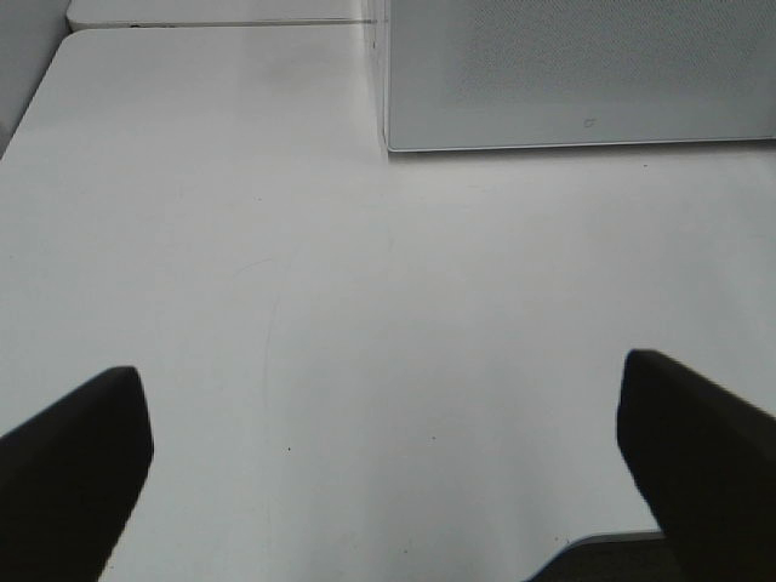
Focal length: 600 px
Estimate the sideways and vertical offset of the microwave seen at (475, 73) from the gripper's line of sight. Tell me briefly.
Just 7.9 cm right and 4.5 cm up.

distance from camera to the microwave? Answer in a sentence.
Its depth is about 48.7 cm.

